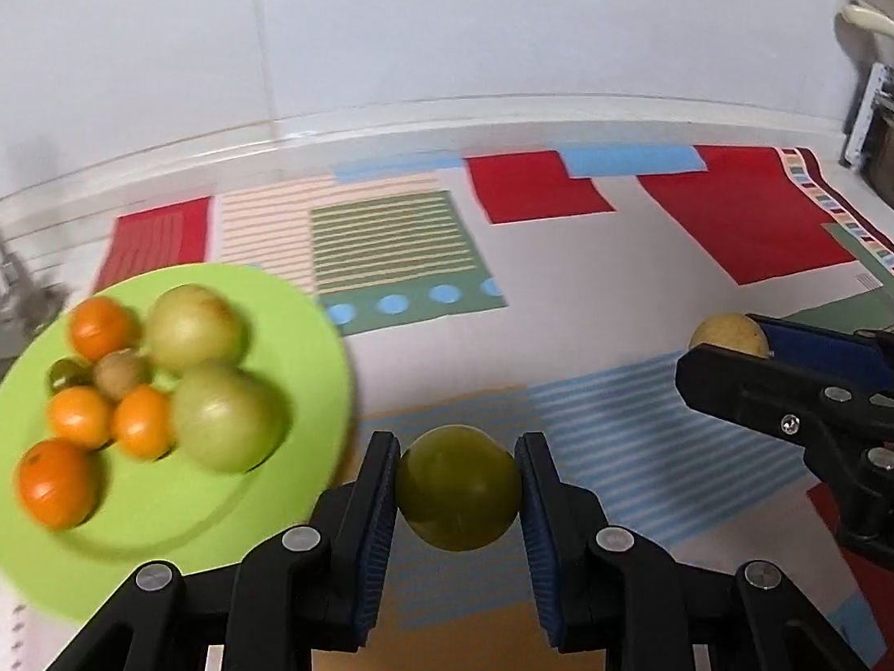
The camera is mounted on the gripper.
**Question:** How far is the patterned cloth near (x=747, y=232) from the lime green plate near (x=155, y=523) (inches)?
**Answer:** 17.7 inches

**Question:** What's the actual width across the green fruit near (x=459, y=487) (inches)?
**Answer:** 1.1 inches

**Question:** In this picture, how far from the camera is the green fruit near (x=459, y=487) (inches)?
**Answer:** 4.0 inches

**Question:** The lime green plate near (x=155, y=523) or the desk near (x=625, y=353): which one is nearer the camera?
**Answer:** the lime green plate

